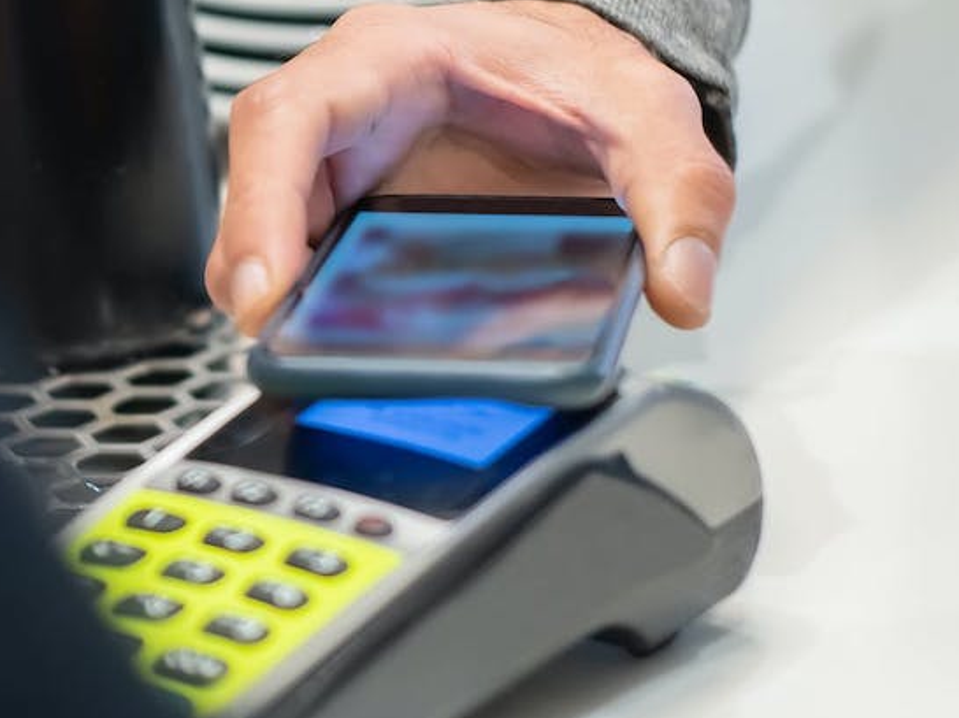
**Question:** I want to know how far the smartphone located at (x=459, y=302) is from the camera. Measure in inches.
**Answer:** approximately 31.3 in

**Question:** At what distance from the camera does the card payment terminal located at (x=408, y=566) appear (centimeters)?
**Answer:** approximately 72.5 cm

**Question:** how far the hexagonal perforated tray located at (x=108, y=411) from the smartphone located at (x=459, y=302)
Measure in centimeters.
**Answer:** approximately 12.1 cm

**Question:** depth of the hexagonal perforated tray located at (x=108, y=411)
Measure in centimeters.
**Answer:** approximately 88.6 cm

